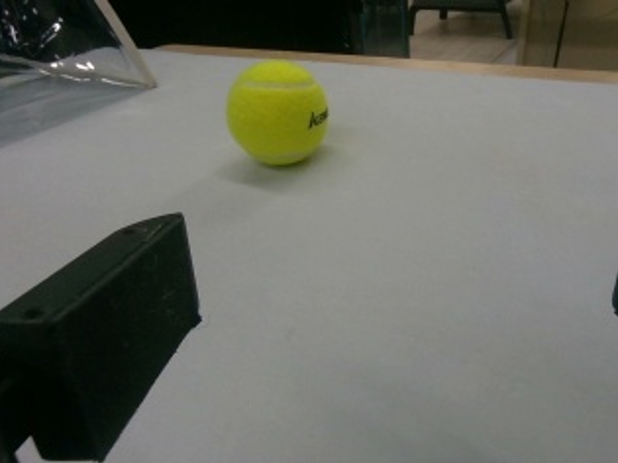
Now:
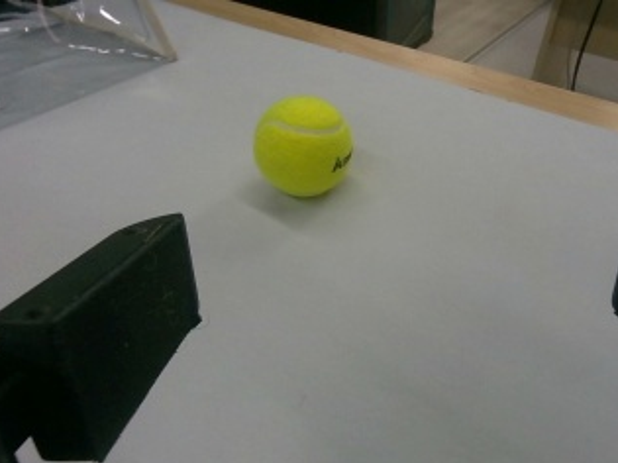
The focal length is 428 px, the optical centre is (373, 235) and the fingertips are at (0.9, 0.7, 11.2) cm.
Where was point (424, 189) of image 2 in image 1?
[408, 146]
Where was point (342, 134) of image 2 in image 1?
[314, 90]
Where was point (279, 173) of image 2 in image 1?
[253, 134]
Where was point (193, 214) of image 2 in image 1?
[175, 196]
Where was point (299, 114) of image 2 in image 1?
[267, 71]
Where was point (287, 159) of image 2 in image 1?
[259, 116]
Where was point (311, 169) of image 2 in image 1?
[285, 124]
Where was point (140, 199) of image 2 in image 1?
[125, 190]
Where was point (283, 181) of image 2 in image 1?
[259, 144]
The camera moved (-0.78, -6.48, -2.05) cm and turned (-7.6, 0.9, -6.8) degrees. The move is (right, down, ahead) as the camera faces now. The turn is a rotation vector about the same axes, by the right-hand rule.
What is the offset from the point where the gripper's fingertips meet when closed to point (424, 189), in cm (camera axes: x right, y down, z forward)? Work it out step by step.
In image 1: (408, 146)
Lens distortion: small
Corrected for the turn = (408, 146) rotated by (7.6, -0.9, 6.8) degrees = (417, 90)
Disparity in y = 90 - 189 = -99 px
Pixels from centre = 90 - 235 = -145 px
Depth = (focal length * move down - pixels from centre * move ahead) / disparity = (428 * (-6.48) - (-145) * (-2.05)) / (-99) = (-2773.44 - 297.25) / (-99) = -3070.69 / (-99) = 31.0 cm
Right of the camera = (x - centre x) * depth / focal length = (424 - 373) * 31.0 / 428 = 3.7 cm
Down from the camera = (y - centre y) * depth / focal length = (189 - 235) * 31.0 / 428 = -3.3 cm
Offset = (right, down, depth) - fingertips = (3.7, -3.3, 31.0) - (0.9, 0.7, 11.2) = (2.8, -4.0, 19.8) cm
If I closed now, would that point be between the fingertips? no
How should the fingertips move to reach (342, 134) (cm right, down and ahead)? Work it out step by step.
In image 1: (314, 90)
Lens distortion: small
Corrected for the turn = (314, 90) rotated by (7.6, -0.9, 6.8) degrees = (326, 16)
Disparity in y = 16 - 134 = -118 px
Pixels from centre = 16 - 235 = -219 px
Depth = (focal length * move down - pixels from centre * move ahead) / disparity = (428 * (-6.48) - (-219) * (-2.05)) / (-118) = (-2773.44 - 448.95) / (-118) = -3222.39 / (-118) = 27.3 cm
Right of the camera = (x - centre x) * depth / focal length = (342 - 373) * 27.3 / 428 = -2.0 cm
Down from the camera = (y - centre y) * depth / focal length = (134 - 235) * 27.3 / 428 = -6.4 cm
Offset = (right, down, depth) - fingertips = (-2.0, -6.4, 27.3) - (0.9, 0.7, 11.2) = (-2.9, -7.1, 16.1) cm
If I closed now, would that point be between the fingertips? no
